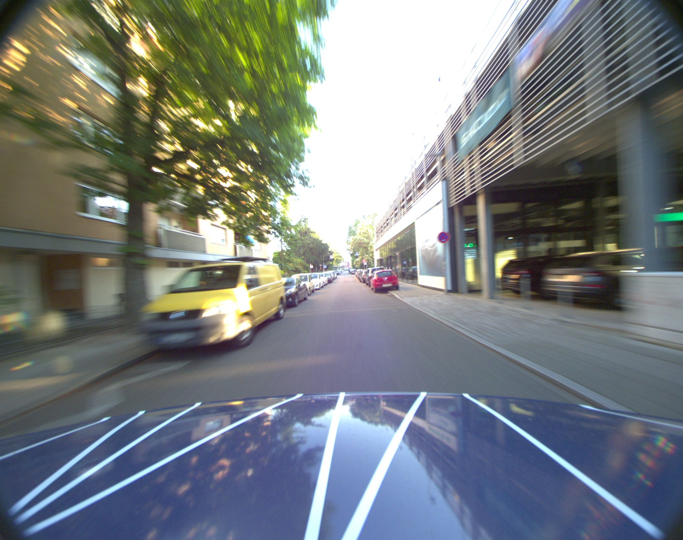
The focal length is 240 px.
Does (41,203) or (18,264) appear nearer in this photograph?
(18,264)

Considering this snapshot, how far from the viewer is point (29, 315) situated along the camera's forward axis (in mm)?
7360

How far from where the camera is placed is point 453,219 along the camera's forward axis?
12268 millimetres

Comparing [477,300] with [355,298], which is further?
[355,298]

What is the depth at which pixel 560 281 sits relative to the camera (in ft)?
23.9

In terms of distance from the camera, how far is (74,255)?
7971mm

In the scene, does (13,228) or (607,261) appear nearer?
(607,261)

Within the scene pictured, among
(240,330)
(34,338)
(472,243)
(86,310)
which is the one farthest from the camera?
(472,243)

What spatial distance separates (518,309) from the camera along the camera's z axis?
7.83 meters

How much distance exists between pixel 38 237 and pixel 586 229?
2245 centimetres

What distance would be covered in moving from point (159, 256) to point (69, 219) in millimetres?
3348

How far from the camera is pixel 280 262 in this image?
30.0m

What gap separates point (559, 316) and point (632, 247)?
8.58ft

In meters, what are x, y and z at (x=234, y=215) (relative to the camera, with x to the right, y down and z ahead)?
(-4.97, -2.62, 11.05)

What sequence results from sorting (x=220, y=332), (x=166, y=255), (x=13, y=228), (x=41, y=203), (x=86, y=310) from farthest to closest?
1. (x=166, y=255)
2. (x=86, y=310)
3. (x=41, y=203)
4. (x=13, y=228)
5. (x=220, y=332)

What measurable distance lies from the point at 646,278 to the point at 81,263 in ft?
52.4

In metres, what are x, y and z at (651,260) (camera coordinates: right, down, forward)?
(5.61, -0.21, 4.37)

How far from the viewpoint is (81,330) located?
295 inches

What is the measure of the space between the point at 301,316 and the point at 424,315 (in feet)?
14.6

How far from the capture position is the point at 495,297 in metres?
9.59

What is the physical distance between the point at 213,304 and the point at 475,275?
11857mm

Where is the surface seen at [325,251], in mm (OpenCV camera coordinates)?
(-5478, -6517, 74465)

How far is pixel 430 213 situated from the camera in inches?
562
